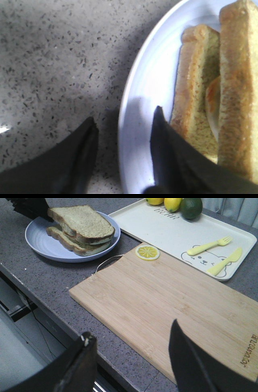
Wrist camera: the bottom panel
the brown-crusted bread slice at [82, 220] from gripper fingertips = 419 mm
